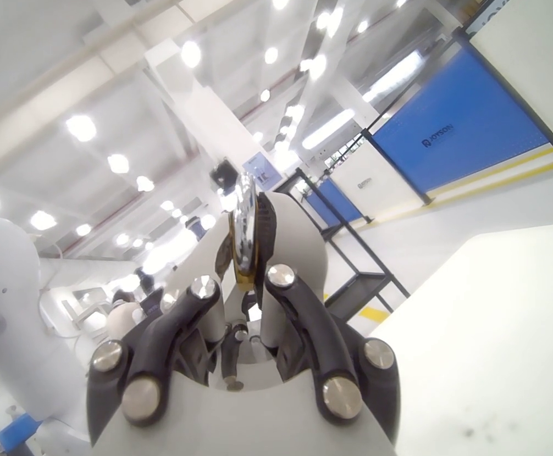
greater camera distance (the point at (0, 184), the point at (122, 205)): point at (122, 205)
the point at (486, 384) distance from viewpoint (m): 0.34
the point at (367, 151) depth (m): 3.04
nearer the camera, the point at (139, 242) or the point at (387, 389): point at (387, 389)
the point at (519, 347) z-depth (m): 0.35
